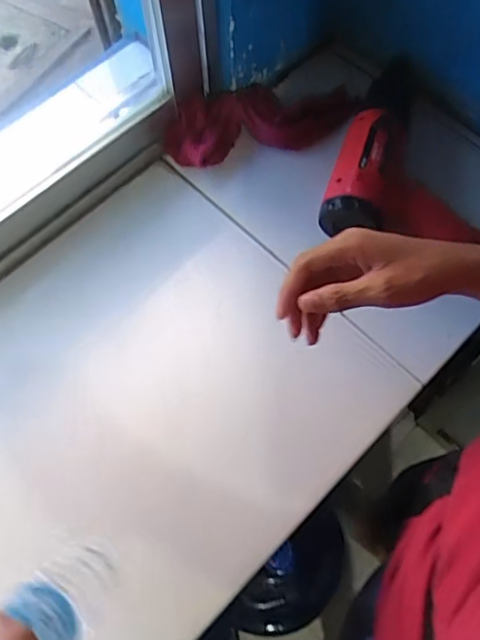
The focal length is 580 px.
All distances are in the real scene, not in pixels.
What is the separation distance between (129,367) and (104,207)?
19.9 cm

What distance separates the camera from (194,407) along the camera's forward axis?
62.1 cm

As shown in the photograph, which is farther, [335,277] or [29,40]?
[29,40]

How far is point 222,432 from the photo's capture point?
610 mm

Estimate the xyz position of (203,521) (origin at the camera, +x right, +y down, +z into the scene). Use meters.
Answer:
(-0.034, 0.189, 0.558)

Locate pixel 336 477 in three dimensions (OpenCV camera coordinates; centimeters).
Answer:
(9.5, 15.5, 57.8)

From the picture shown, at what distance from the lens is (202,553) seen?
0.544 m

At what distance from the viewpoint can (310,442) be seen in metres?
0.600

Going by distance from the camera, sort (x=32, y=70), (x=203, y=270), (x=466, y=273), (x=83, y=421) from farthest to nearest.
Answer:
(x=32, y=70) > (x=203, y=270) > (x=83, y=421) > (x=466, y=273)

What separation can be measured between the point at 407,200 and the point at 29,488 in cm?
49.0

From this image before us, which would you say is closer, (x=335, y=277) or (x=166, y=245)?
(x=335, y=277)

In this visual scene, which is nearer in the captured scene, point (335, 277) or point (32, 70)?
point (335, 277)

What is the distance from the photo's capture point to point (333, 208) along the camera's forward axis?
61.3cm

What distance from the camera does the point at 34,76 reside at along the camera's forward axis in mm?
2004

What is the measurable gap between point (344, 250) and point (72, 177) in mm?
360

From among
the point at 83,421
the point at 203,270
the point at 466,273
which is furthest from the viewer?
the point at 203,270

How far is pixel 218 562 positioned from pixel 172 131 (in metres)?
0.470

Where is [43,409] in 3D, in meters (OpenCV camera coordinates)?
(-0.200, 0.091, 0.603)

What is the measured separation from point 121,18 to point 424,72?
401 millimetres

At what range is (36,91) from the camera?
2.011 meters

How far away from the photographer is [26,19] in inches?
84.82

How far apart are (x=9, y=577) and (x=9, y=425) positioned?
0.464 ft

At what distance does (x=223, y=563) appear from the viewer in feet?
1.786
